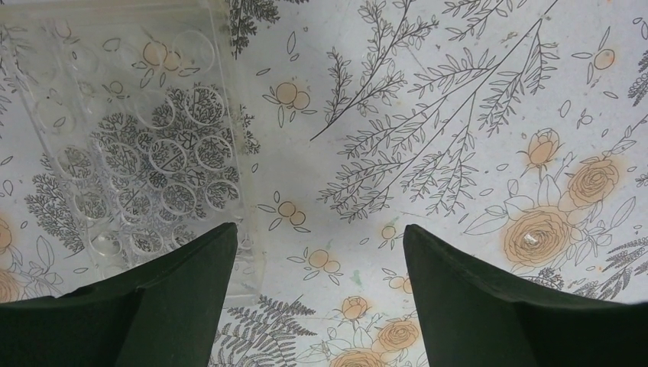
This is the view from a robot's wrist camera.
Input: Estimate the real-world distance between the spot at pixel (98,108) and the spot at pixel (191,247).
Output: 9.5 centimeters
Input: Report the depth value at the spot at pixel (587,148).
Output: 17.0 centimeters
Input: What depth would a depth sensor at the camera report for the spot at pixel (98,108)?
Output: 15.4 centimeters
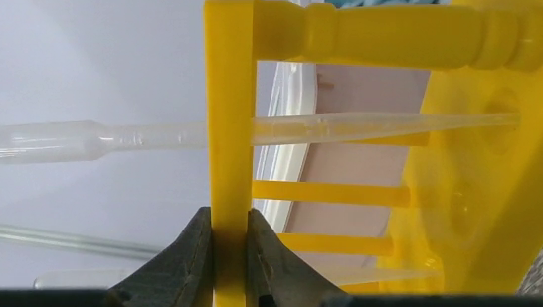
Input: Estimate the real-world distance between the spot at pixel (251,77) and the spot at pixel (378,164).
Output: 27.2 centimeters
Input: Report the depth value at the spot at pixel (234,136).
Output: 10.4 centimeters
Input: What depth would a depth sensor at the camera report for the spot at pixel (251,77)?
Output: 9.6 centimeters
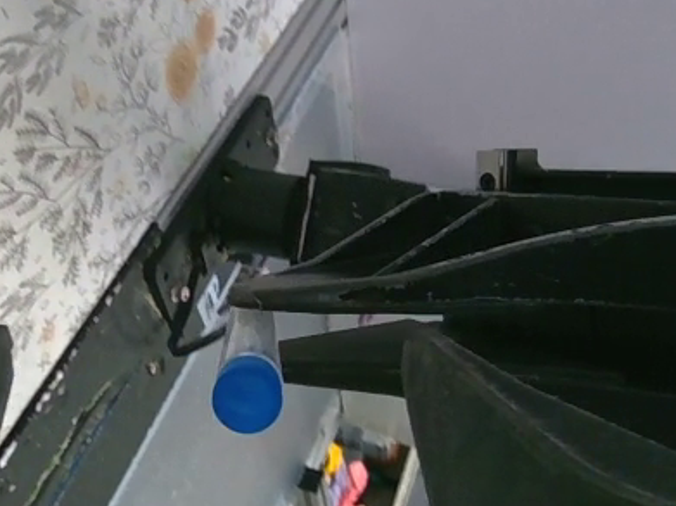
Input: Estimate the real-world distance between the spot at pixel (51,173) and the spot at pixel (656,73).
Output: 58.2 centimeters
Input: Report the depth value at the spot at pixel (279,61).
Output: 62.6 centimeters
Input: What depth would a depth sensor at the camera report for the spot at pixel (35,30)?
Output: 33.9 centimeters
